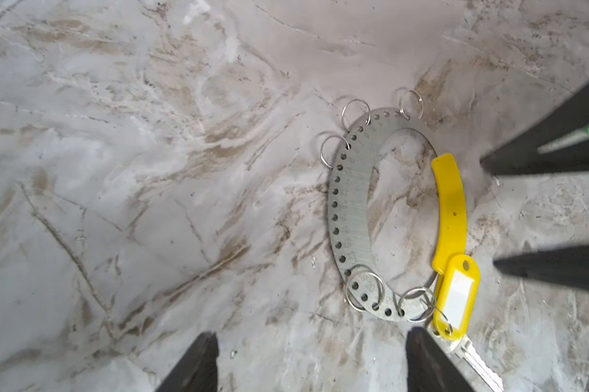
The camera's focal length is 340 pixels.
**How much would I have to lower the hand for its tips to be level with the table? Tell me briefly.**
I'd estimate 11.1 centimeters.

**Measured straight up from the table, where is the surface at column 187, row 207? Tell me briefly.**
Its height is 0.0 centimeters.

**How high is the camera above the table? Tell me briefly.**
The camera is at 21.6 centimeters.

